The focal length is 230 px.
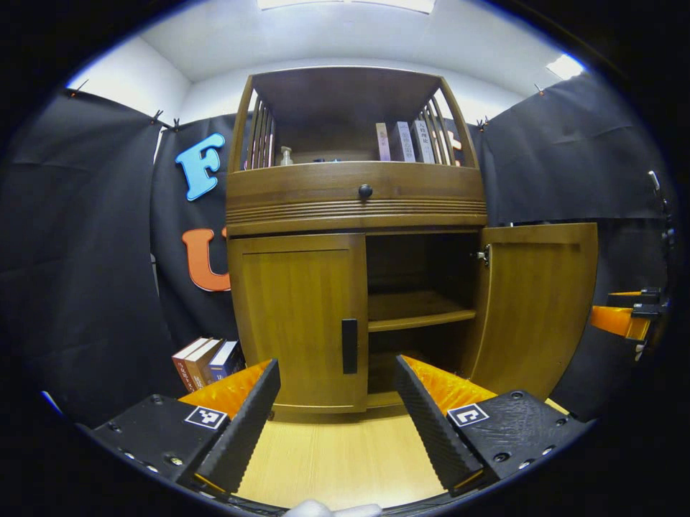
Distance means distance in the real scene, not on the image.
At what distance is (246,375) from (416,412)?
0.10m

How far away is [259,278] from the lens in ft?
1.41

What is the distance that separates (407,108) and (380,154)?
27.8cm

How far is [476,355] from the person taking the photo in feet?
1.47

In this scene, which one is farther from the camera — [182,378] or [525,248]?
[182,378]

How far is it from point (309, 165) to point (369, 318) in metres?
0.40

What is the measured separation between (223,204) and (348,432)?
1.05 metres

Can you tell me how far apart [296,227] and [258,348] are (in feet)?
1.01

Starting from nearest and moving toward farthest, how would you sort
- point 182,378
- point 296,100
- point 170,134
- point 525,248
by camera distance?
point 525,248 < point 182,378 < point 296,100 < point 170,134

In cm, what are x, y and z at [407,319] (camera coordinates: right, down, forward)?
(13.8, 15.2, 47.9)

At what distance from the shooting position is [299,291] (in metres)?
0.44

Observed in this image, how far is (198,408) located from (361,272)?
39.1cm

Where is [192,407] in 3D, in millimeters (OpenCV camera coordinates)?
(-68, 75, 64)

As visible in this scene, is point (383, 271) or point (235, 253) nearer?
point (235, 253)

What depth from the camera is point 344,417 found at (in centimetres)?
53.9

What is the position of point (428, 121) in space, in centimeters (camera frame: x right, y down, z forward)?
(29.4, -54.8, 63.8)

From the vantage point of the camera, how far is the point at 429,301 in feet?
1.97

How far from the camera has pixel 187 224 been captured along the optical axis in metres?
0.84

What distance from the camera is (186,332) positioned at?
0.85 meters

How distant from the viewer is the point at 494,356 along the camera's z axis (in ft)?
1.29

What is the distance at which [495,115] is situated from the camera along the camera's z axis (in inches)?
36.39

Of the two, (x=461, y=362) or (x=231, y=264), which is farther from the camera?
(x=461, y=362)

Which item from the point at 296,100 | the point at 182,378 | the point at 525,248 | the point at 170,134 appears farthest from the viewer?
the point at 170,134
